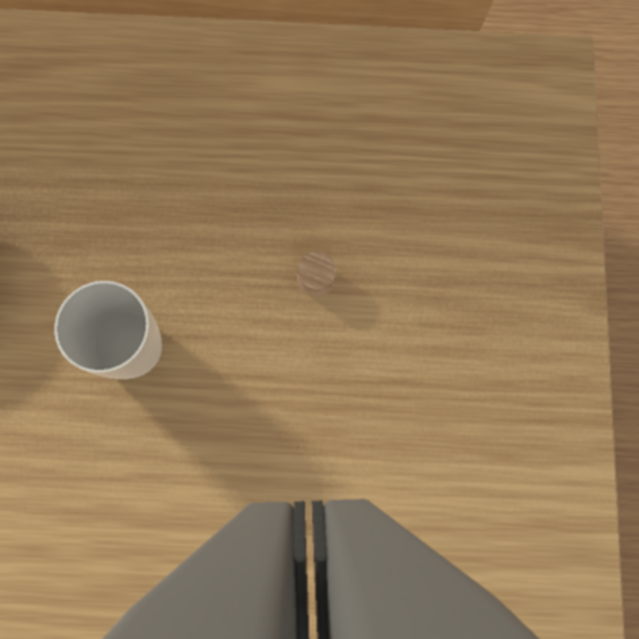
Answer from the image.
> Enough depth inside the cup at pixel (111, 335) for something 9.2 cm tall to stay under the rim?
No.
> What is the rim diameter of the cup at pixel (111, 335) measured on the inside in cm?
5.2 cm.
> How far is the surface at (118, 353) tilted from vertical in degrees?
90 degrees.
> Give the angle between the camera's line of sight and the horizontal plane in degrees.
78 degrees.
